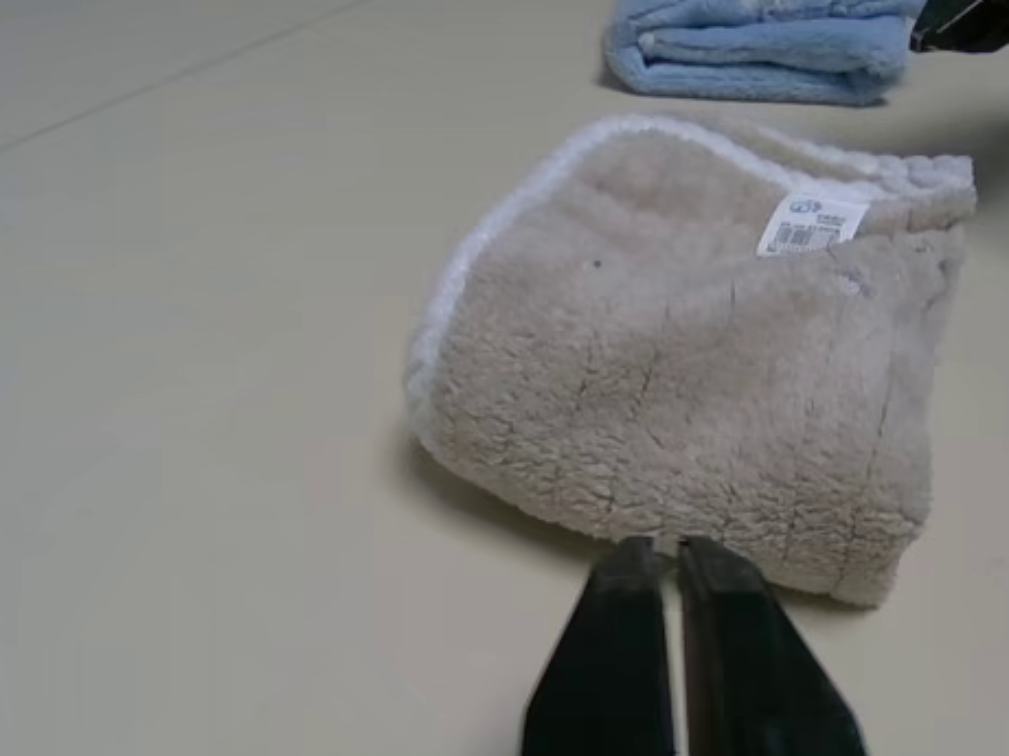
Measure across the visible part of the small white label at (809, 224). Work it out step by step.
Actual span ≈ 2.6 cm
Edge pixels: (768, 224), (858, 224)
Apparent span = 858 - 768 = 90 px
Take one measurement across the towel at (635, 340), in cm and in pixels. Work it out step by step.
Actual span ≈ 12.0 cm
Edge pixels: (429, 310), (930, 384)
Apparent span = √((930 - 429)² + (384 - 310)²) = 506 px
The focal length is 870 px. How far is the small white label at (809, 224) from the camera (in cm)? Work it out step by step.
Depth = focal length × actual span / apparent span = 870 × 2.6 / 90 = 25.1 cm
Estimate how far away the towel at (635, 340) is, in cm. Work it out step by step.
Depth = focal length × actual span / apparent span = 870 × 12.0 / 506 = 20.6 cm
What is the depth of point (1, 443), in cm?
24.3
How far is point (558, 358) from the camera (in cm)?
20.0
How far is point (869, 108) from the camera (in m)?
0.448
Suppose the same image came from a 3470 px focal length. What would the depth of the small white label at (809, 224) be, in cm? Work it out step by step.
Depth = focal length × actual span / apparent span = 3470 × 2.6 / 90 = 100.2 cm
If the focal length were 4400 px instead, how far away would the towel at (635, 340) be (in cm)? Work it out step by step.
Depth = focal length × actual span / apparent span = 4400 × 12.0 / 506 = 104.3 cm
